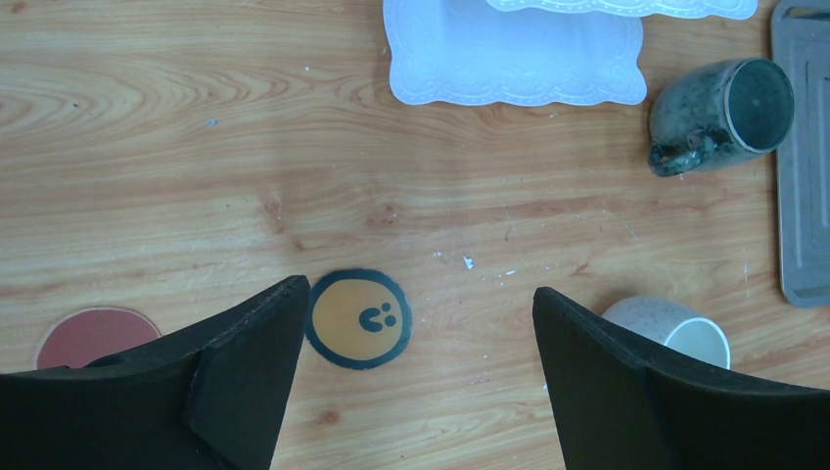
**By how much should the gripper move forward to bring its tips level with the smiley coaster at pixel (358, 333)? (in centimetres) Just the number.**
8.1

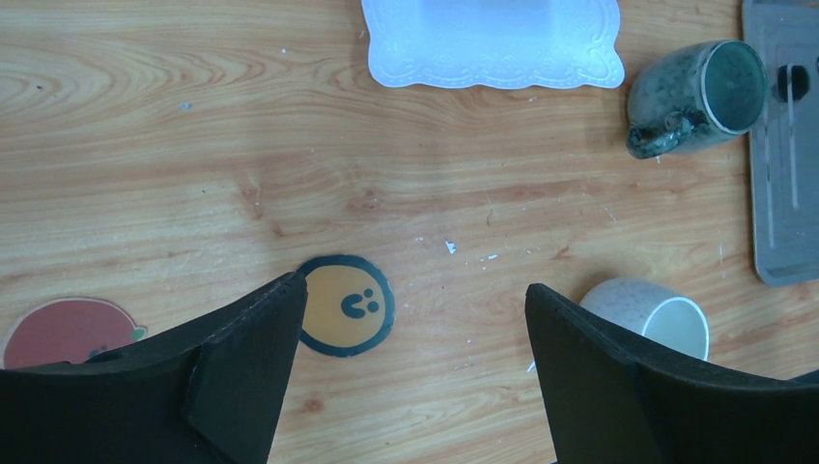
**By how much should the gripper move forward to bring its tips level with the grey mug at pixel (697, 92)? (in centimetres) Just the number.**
23.2

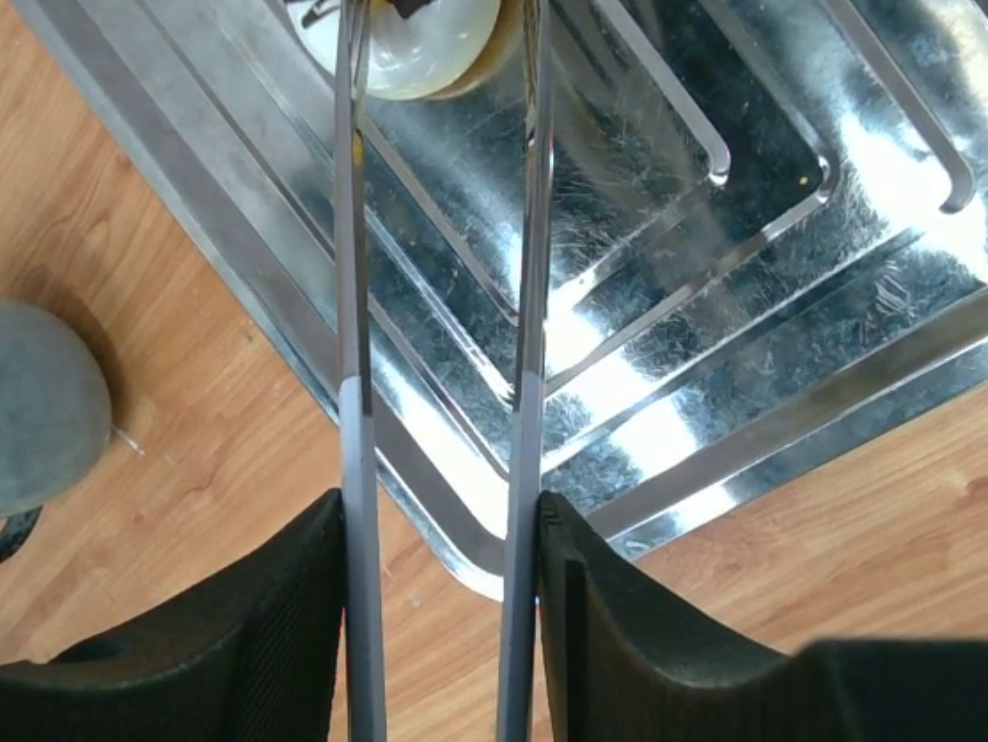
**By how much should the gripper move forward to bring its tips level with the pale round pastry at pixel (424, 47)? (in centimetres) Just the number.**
14.4

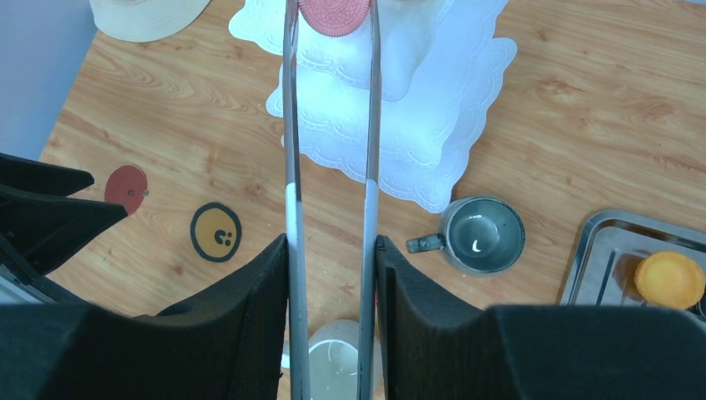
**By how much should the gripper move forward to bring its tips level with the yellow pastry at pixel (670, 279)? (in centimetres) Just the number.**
10.1

